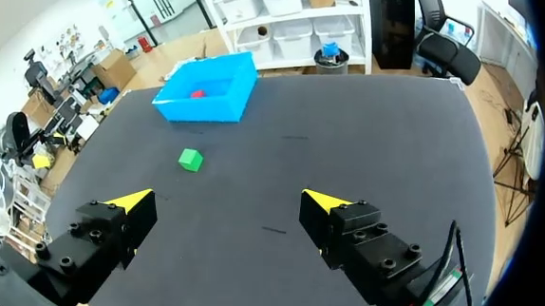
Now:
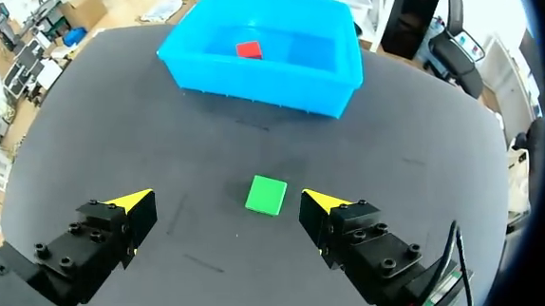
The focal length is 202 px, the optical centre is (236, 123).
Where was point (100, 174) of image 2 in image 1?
[126, 166]
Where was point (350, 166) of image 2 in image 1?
[240, 145]
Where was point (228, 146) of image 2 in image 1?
[184, 143]
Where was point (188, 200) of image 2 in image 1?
[164, 168]
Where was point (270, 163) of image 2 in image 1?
[200, 148]
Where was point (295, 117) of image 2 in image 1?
[217, 125]
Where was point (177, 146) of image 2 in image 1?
[163, 147]
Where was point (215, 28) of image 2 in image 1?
[191, 86]
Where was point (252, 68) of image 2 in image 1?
[188, 104]
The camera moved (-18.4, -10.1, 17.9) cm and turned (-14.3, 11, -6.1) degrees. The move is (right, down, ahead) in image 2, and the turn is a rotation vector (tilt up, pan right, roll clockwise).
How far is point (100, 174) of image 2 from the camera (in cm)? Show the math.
In image 1: (126, 166)
Lens distortion: too large to triangulate
Depth ≈ 22.0 cm
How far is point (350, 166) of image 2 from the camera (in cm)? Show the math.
In image 1: (240, 145)
Lens distortion: too large to triangulate
Depth ≈ 18.5 cm
